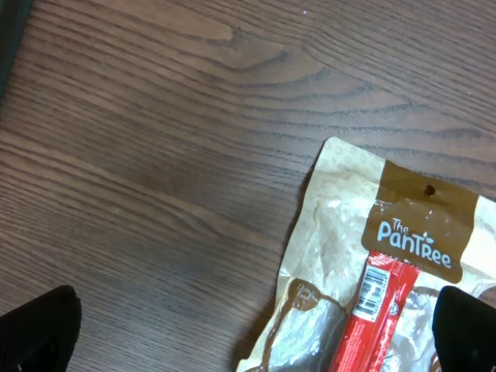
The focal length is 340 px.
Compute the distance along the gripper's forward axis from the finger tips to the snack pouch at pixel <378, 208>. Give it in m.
That'd be 0.12 metres.
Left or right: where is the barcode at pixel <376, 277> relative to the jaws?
right
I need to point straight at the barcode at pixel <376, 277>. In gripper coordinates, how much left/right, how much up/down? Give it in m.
Go 0.08 metres right and 0.07 metres down.
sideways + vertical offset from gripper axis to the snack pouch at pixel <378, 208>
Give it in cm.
Shift 8 centimetres right and 4 centimetres down.
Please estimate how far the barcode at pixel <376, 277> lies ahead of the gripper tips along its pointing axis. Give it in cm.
That'd be 9 centimetres.
